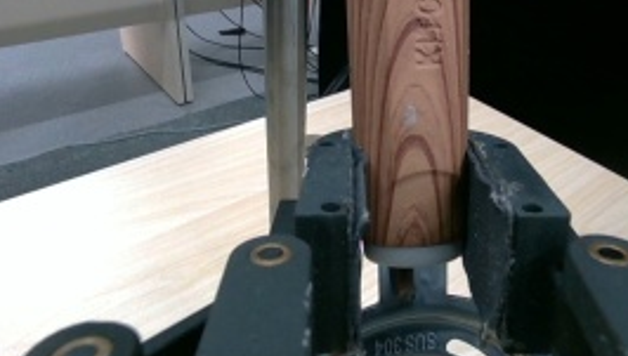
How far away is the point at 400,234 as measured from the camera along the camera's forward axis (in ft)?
0.352

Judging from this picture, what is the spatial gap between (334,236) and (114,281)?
1.275ft

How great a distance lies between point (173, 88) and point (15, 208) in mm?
1650

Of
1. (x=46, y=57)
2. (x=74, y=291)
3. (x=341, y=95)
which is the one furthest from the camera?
(x=46, y=57)

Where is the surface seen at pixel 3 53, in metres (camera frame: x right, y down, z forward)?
(-1.392, -0.571, 2.424)

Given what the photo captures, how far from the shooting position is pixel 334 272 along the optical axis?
3.22 inches

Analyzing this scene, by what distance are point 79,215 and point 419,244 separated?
44.9 centimetres

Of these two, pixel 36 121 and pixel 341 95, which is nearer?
pixel 341 95

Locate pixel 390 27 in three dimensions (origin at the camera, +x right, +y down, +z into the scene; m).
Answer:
(0.015, -0.029, 0.096)

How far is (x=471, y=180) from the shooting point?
4.02 inches

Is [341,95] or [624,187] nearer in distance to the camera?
[624,187]

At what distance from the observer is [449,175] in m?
0.105

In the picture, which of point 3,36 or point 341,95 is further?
point 3,36

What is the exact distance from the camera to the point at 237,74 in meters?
2.320

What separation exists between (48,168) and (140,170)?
1.400m

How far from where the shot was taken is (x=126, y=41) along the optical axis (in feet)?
7.711

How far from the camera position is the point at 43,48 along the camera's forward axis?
246.5cm

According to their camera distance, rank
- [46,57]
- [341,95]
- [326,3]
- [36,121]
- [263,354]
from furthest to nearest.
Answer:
1. [46,57]
2. [36,121]
3. [326,3]
4. [341,95]
5. [263,354]

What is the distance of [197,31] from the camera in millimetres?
2457

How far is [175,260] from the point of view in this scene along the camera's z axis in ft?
1.471

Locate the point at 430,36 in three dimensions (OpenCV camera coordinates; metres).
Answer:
(0.023, -0.027, 0.096)

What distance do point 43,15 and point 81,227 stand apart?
1401mm
